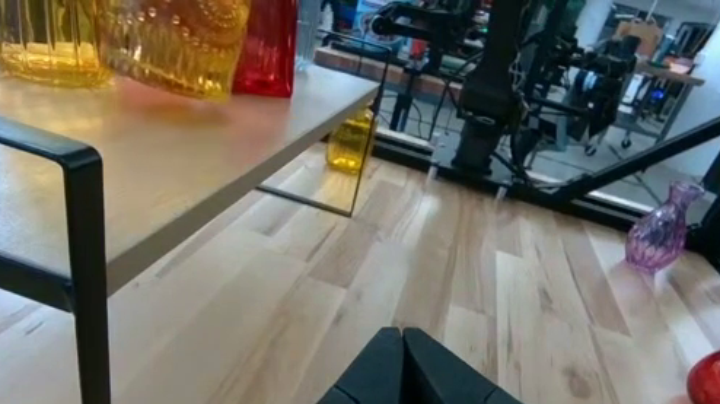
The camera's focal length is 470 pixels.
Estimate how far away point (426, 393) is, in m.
0.08
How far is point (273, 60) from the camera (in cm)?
31.7
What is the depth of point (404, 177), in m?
0.69
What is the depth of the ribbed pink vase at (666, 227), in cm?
54.3
